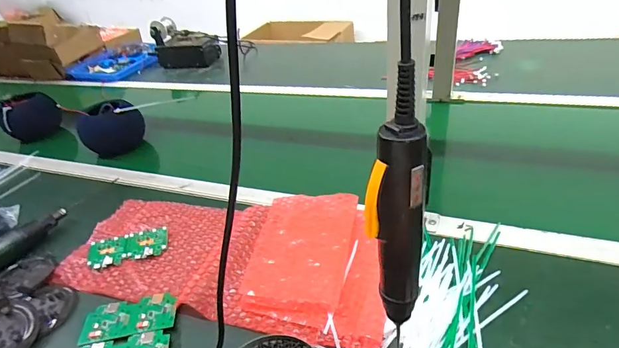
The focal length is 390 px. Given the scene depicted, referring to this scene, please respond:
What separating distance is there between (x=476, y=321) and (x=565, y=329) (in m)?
0.088

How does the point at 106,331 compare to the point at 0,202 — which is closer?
the point at 106,331

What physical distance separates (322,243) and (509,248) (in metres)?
0.245

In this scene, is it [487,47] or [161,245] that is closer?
[161,245]

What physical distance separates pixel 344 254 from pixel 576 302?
0.871 ft

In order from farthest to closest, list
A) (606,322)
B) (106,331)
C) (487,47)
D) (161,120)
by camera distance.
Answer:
(487,47), (161,120), (106,331), (606,322)

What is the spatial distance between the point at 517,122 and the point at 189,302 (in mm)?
743

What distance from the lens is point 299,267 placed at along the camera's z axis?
1.596 ft

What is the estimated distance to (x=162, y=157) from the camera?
918 millimetres

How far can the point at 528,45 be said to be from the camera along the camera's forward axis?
110.9cm

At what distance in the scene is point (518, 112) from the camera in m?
0.835

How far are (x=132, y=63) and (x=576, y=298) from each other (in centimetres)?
138.5

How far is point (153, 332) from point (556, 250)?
1.697 ft

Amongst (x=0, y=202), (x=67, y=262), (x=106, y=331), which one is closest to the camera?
(x=106, y=331)

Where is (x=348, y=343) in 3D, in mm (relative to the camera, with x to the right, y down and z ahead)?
(43, 187, 420)

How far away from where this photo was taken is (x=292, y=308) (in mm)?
447

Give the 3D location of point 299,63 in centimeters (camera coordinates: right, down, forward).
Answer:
(-5.3, -57.0, 208.8)

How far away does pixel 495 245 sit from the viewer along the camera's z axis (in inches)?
20.38

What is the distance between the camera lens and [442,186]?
95.2 cm

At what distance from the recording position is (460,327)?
1.372 ft

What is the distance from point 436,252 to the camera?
507 millimetres

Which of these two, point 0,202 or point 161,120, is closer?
point 0,202

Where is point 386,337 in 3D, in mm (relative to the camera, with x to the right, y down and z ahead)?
(84, 177, 414)
